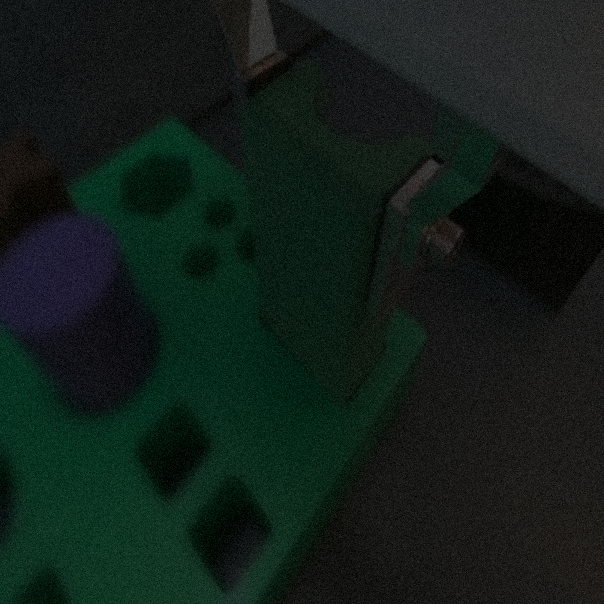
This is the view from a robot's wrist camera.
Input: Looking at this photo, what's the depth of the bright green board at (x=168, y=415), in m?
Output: 0.183
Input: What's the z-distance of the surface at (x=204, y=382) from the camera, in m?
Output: 0.187
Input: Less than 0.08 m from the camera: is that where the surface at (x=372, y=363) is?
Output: nope
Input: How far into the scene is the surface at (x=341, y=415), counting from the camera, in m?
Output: 0.179
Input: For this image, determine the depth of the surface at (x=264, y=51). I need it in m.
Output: 0.136
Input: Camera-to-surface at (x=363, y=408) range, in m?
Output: 0.180
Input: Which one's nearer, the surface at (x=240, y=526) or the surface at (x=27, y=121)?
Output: surface at (x=240, y=526)
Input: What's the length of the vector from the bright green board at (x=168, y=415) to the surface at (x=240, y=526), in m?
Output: 0.061
